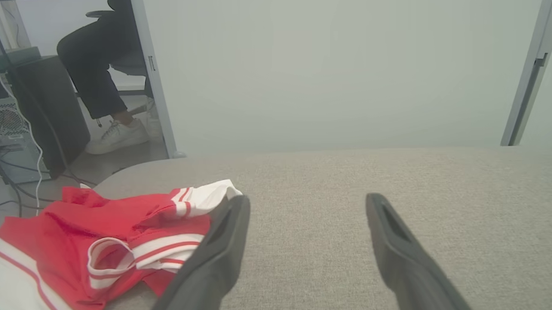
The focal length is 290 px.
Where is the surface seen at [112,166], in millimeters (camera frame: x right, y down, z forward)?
(-810, 62, 1564)

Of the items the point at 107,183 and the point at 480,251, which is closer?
the point at 480,251

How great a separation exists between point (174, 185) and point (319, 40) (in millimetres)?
521

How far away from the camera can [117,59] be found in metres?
1.58

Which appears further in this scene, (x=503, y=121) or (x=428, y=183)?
(x=503, y=121)

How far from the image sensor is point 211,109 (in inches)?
33.72

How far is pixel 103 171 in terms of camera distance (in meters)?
1.51

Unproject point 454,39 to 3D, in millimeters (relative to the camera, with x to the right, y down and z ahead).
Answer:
(452, -296, 721)

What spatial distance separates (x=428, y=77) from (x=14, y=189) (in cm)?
158.6

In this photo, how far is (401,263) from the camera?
0.229 feet

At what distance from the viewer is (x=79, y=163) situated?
156.8 cm

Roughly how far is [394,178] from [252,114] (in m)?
0.52

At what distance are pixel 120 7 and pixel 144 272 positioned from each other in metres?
1.59

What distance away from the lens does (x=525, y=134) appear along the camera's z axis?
0.80 metres

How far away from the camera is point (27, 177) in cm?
130.3

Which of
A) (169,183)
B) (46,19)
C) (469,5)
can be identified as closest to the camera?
(169,183)

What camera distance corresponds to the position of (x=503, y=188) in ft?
1.17
